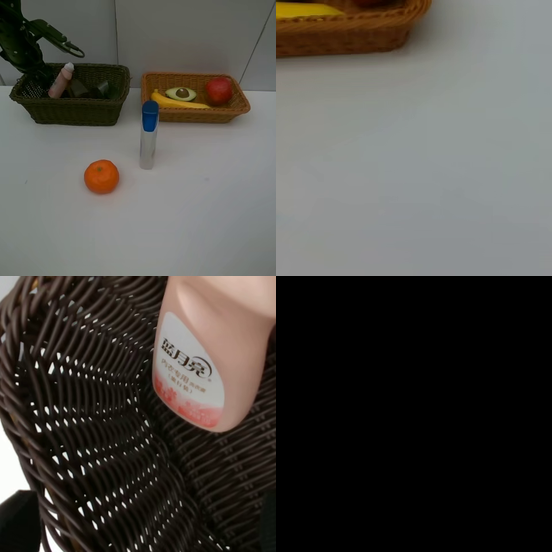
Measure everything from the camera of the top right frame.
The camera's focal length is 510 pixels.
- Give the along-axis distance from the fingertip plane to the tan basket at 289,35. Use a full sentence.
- The fingertips would draw level with the tan basket at 289,35 after a forward move of 38.6 cm.
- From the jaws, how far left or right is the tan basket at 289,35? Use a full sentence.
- The sideways correction needed to align the end effector with the tan basket at 289,35 is 14.1 cm left.
